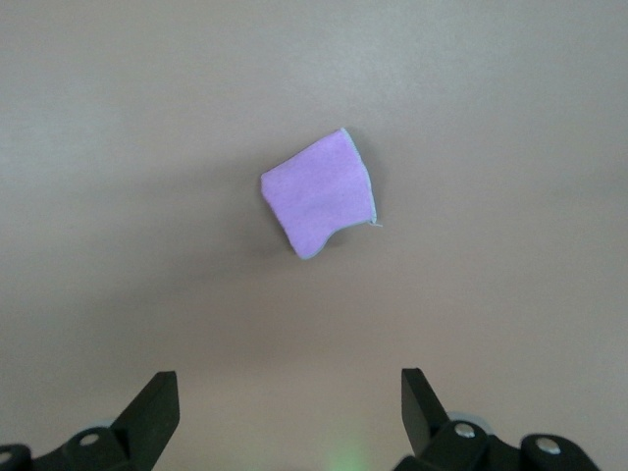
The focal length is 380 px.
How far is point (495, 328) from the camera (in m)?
0.538
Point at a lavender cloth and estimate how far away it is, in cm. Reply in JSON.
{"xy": [319, 195], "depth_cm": 44.8}
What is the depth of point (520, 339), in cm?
54.3
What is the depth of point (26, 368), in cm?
55.8
